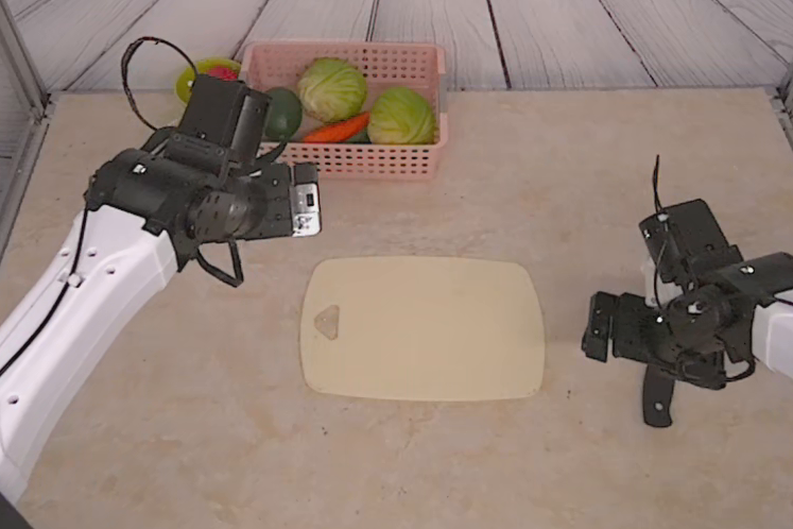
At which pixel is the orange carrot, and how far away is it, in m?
(340, 130), 1.153 m
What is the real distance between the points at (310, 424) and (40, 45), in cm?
69.8
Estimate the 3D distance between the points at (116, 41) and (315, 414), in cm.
63.3
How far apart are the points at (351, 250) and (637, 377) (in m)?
0.38
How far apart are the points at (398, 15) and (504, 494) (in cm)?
64.9
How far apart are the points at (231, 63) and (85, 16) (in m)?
0.22
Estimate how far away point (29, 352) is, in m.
0.46
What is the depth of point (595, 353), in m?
0.80
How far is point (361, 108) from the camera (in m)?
1.19
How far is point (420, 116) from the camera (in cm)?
111.1
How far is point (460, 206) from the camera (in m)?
1.11
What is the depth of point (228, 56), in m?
1.22
